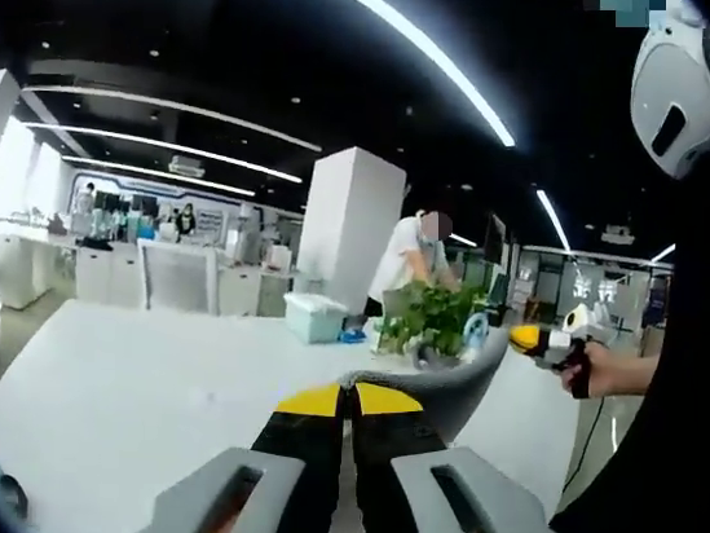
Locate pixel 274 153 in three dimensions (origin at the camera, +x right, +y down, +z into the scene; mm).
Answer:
(-1393, -1946, 4314)

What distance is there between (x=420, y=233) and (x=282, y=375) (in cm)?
145.1

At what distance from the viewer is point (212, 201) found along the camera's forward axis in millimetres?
5478

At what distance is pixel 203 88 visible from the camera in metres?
2.39

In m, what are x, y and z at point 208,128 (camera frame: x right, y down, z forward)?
(-2.300, -2.136, 3.454)

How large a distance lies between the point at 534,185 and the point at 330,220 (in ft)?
10.64

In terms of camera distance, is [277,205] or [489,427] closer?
[489,427]

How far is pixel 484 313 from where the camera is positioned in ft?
2.78

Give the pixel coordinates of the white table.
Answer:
(126,399)

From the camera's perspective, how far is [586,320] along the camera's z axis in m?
0.29

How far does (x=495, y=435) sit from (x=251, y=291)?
8.685 feet

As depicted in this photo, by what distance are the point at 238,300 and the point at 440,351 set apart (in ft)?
7.63

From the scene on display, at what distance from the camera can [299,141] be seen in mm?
3740

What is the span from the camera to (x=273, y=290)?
116.84 inches

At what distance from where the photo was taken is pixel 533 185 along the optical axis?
11.595 ft

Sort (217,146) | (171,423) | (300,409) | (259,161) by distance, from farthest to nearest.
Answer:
(259,161)
(217,146)
(171,423)
(300,409)

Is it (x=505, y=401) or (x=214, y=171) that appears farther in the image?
(x=214, y=171)

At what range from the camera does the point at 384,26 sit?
60.45 inches
